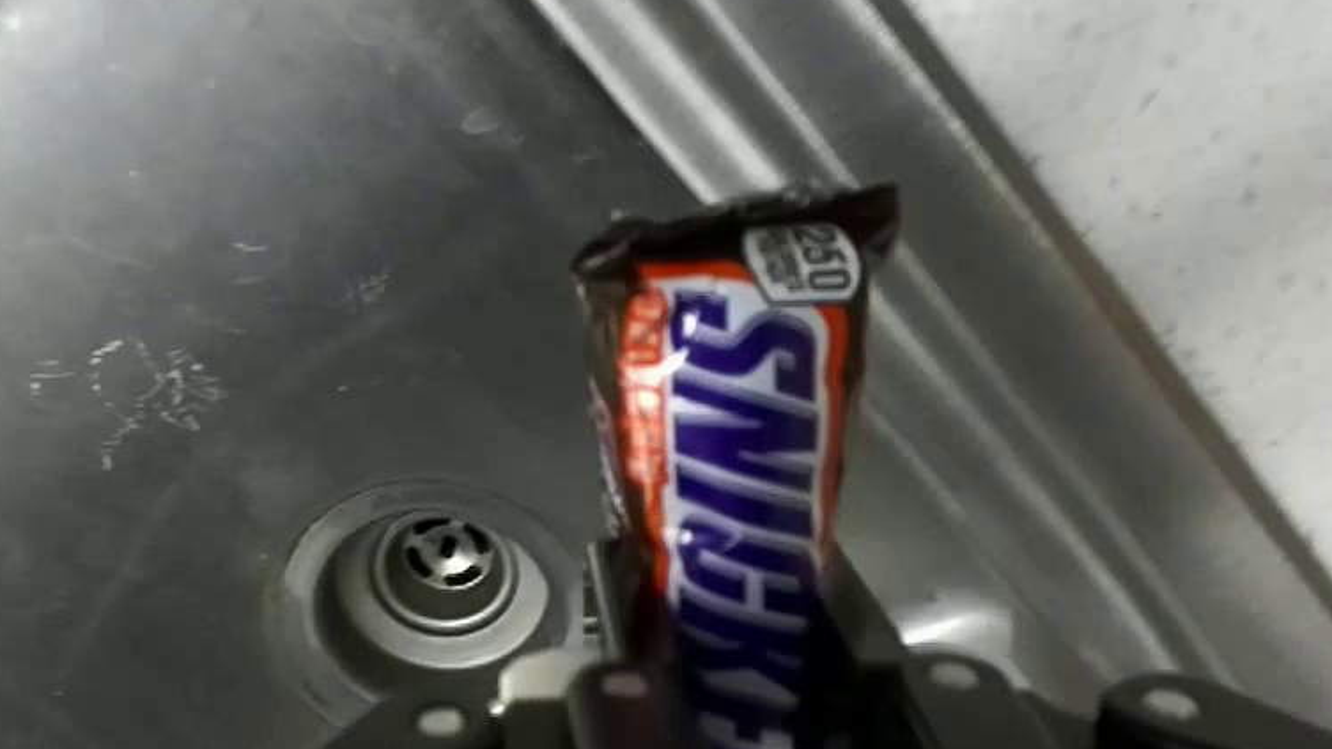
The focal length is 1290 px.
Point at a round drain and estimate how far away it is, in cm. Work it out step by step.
Pixel: (425, 563)
Edges: (269, 632), (558, 540)
Size in the image = sqrt((558 - 269)^2 + (632 - 540)^2) = 303 px
Real size: about 11.2 cm
Depth = focal length * real size / size in the image = 1290 * 11.2 / 303 = 47.7 cm
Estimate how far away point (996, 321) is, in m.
0.263
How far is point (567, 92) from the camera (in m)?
0.370
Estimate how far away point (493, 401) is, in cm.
42.4
